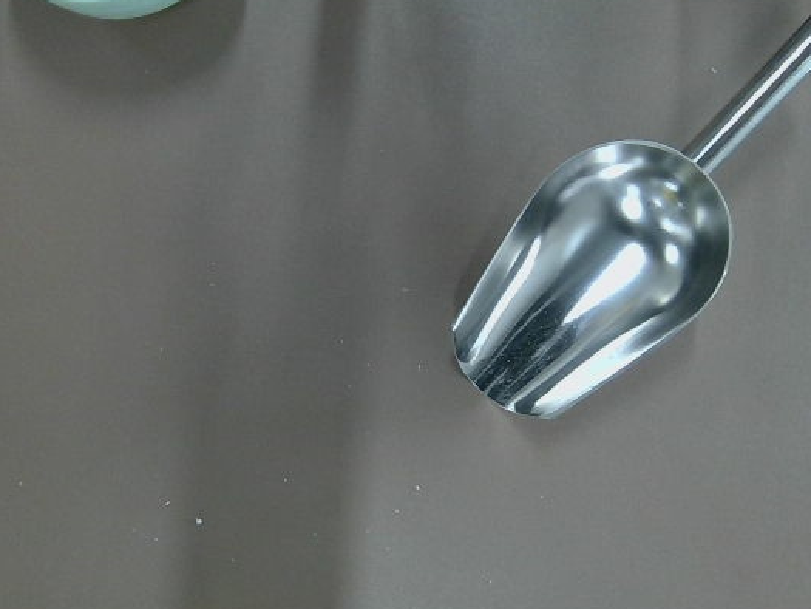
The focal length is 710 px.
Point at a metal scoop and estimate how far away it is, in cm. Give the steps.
Location: (614, 255)
Endpoints: (617, 141), (717, 284)
Apparent size = √((717 − 617)² + (284 − 141)²) = 174 px
Actual size ≈ 8.3 cm
Distance = focal length × actual size / apparent size = 710 × 8.3 / 174 = 33.9 cm
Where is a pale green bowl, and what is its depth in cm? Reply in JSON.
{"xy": [122, 6], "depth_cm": 36.3}
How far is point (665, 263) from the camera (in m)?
0.353
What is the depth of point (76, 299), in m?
0.393
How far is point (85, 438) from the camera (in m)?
0.388
